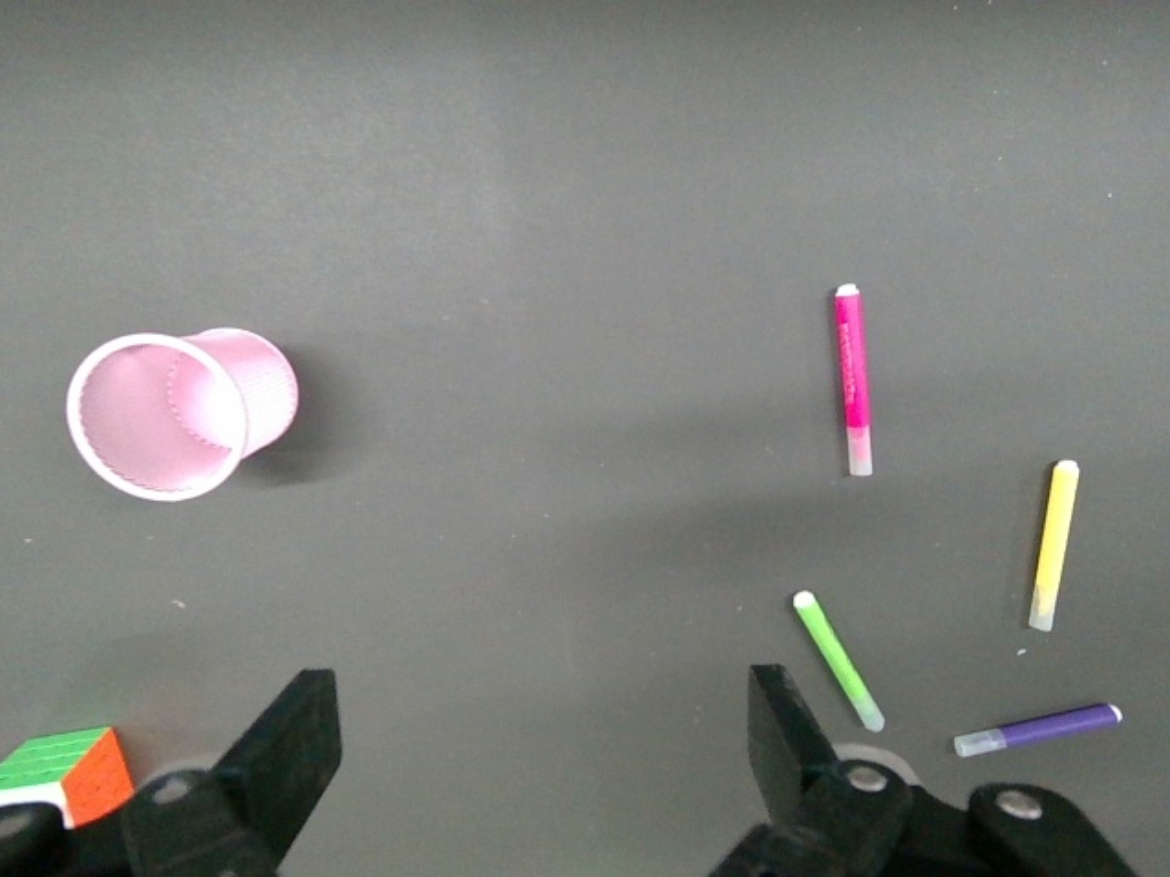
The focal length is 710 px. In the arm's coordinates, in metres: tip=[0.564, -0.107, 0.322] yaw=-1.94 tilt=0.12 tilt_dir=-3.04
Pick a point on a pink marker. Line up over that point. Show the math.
Pink marker: pixel (850, 315)
Where the gripper would land: (548, 443)
Offset right in the picture ≈ 0.206 m
Offset up in the picture ≈ 0.084 m
Picture right, in the arm's axes = (cos(yaw), sin(yaw)) = (cos(-1.94), sin(-1.94)) = (-0.361, -0.933)
Picture up, in the arm's axes = (-sin(yaw), cos(yaw)) = (0.933, -0.361)
Move = offset right × picture right + offset up × picture up = 0.206 × (-0.361, -0.933) + 0.084 × (0.933, -0.361) = (0.004, -0.223) m
Target = tip + move = (0.564, -0.107) + (0.004, -0.223) = (0.568, -0.330) m
Length of the move = √(0.004² + (-0.223)²) = 0.223 m
Lined up already (within 0.02 m)? 0.223 ≥ 0.02, so no
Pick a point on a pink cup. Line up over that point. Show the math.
Pink cup: pixel (165, 412)
Where the gripper would land: (548, 443)
Offset right in the picture ≈ -0.240 m
Offset up in the picture ≈ 0.033 m
Picture right, in the arm's axes = (cos(yaw), sin(yaw)) = (cos(-1.94), sin(-1.94)) = (-0.361, -0.933)
Picture up, in the arm's axes = (-sin(yaw), cos(yaw)) = (0.933, -0.361)
Move = offset right × picture right + offset up × picture up = -0.240 × (-0.361, -0.933) + 0.033 × (0.933, -0.361) = (0.117, 0.212) m
Target = tip + move = (0.564, -0.107) + (0.117, 0.212) = (0.681, 0.105) m
Length of the move = √(0.117² + 0.212²) = 0.242 m
Lined up already (within 0.02 m)? 0.242 ≥ 0.02, so no
